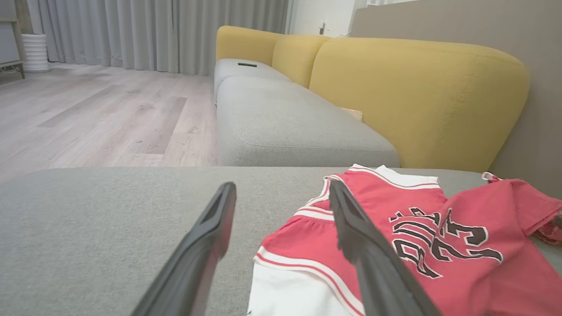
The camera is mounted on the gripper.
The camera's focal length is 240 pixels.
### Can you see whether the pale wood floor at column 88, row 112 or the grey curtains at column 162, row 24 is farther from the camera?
the grey curtains

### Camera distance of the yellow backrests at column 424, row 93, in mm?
766 millimeters

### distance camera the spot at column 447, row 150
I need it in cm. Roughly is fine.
73 centimeters

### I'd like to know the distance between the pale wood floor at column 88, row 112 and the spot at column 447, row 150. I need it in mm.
2004 millimeters

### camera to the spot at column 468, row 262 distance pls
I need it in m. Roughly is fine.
0.26 meters

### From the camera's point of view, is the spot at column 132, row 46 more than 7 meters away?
no

